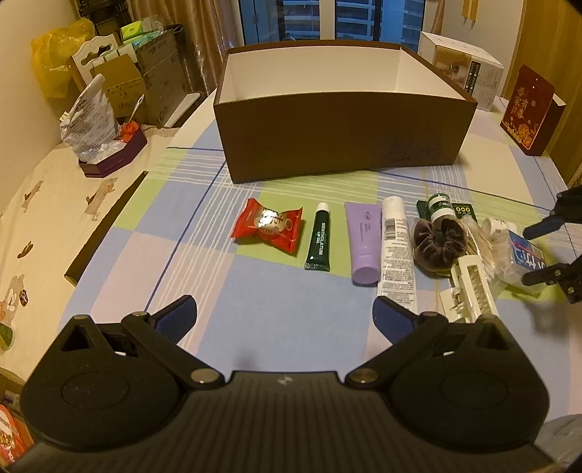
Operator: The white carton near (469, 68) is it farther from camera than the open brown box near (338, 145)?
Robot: Yep
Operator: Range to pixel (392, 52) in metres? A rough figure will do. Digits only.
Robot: 0.43
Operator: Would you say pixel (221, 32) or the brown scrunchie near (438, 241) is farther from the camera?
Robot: pixel (221, 32)
